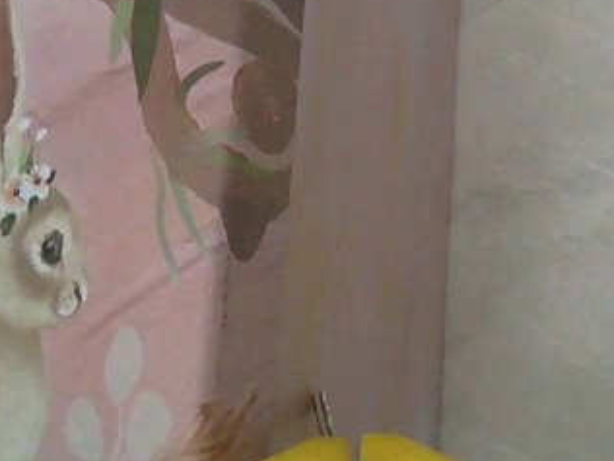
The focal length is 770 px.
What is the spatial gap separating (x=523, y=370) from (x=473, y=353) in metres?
0.01

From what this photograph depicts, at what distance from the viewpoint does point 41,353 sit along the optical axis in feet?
0.34

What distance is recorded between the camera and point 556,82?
0.16 m

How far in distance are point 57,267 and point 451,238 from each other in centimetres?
9.0

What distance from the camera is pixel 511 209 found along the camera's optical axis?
0.524ft

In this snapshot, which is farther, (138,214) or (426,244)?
(426,244)

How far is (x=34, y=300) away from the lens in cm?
10.5

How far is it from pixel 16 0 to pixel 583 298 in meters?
0.12

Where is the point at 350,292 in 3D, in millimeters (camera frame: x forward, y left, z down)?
(118, -7, 9)

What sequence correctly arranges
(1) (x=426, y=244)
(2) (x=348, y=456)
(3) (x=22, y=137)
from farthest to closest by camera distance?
(1) (x=426, y=244) > (3) (x=22, y=137) > (2) (x=348, y=456)

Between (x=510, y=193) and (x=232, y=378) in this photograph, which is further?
(x=510, y=193)

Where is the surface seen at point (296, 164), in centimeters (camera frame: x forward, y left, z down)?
(10.3, 0.1, -0.9)

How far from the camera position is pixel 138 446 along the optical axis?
95mm

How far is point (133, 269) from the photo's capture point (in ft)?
0.32

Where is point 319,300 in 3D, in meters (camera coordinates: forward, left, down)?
(0.109, -0.002, 0.010)

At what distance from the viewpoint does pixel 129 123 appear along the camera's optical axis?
10.0cm

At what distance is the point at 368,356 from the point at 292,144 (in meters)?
0.04

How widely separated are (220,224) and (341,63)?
0.118 ft

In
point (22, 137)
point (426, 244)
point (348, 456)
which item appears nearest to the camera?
point (348, 456)

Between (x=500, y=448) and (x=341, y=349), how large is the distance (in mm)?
60

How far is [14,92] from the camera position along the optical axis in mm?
111

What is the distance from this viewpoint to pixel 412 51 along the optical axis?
0.462 ft
